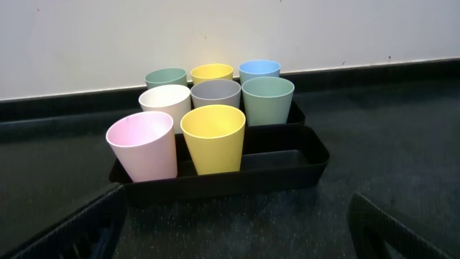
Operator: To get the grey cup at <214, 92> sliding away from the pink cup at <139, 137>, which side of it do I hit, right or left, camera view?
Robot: Left
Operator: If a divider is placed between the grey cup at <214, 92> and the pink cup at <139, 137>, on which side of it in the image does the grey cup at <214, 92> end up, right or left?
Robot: Right
